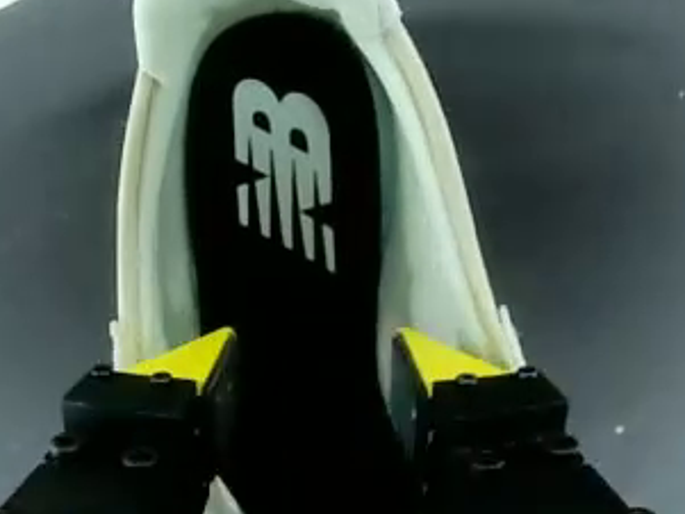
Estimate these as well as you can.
[request] Nearer to camera: the insole @ x=285, y=185, or the spot at pixel x=53, y=274?
[reply] The insole @ x=285, y=185.
[request] Please determine whether the shoe @ x=447, y=255 is closer to the camera than the spot at pixel x=67, y=1.
[reply] Yes.
[request] Quick one: depth of the spot at pixel x=633, y=437 in mm?
[reply] 205 millimetres.
[request] In this picture, how far from the camera is the spot at pixel x=78, y=178 in mm?
[reply] 184 millimetres.
[request] Checking: how far is the spot at pixel x=574, y=214 from my camera right now in mm?
[reply] 188 millimetres.
[request] So how far is the spot at pixel x=633, y=437 from the insole @ x=285, y=185 in mm?
[reply] 221 millimetres.
